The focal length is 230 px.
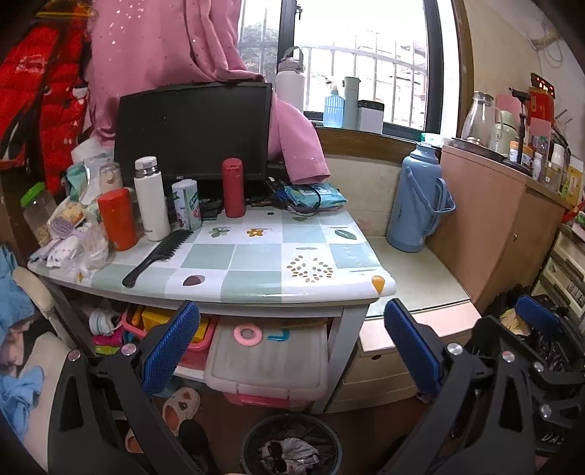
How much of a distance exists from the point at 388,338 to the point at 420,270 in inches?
12.45

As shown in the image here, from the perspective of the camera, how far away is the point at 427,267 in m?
0.661

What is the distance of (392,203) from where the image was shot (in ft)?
2.695

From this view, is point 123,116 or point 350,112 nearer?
point 123,116

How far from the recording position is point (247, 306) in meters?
0.373

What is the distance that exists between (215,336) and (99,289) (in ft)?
0.971

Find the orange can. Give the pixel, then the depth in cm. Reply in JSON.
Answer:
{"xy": [117, 219], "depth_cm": 40.9}

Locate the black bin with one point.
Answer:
(252, 439)

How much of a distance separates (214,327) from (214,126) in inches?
21.74

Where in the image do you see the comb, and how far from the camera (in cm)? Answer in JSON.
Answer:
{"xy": [157, 256], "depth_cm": 43.3}

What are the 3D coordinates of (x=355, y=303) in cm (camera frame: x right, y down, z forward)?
(11.1, 11.2, 36.3)

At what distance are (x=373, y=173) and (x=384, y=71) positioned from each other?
21.93 inches

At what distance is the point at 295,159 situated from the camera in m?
0.607

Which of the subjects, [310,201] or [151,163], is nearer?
[151,163]

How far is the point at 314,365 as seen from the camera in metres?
0.443

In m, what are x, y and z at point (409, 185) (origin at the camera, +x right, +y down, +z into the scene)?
(0.385, -0.171, 0.648)

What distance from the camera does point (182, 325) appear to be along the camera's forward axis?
92 mm

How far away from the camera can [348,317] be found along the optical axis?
0.402 m

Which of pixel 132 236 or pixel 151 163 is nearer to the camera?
pixel 151 163

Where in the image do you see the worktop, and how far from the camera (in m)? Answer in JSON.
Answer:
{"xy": [256, 263], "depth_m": 0.433}

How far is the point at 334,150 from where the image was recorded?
0.709 meters
